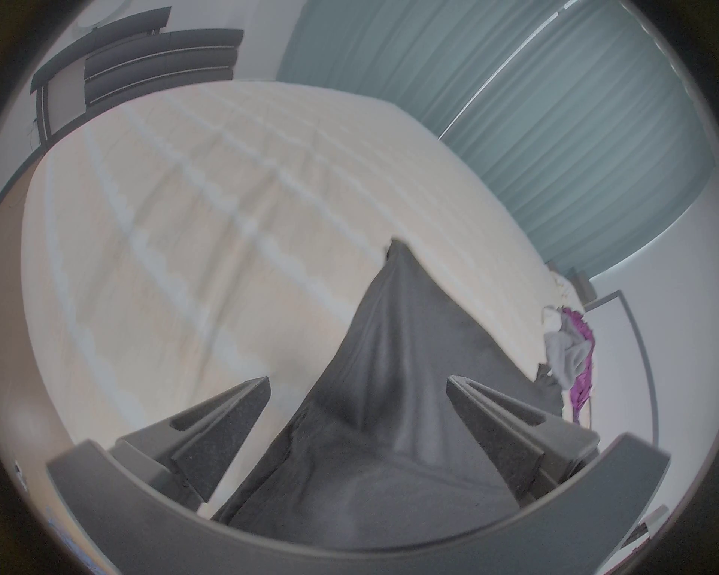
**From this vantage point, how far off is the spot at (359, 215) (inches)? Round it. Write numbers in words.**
Nine inches.

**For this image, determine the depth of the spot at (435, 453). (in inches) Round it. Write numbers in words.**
Five inches.

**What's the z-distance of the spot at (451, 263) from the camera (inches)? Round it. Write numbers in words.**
Eleven inches.

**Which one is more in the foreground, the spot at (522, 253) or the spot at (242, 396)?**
The spot at (242, 396).

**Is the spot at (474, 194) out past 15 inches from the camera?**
Yes.

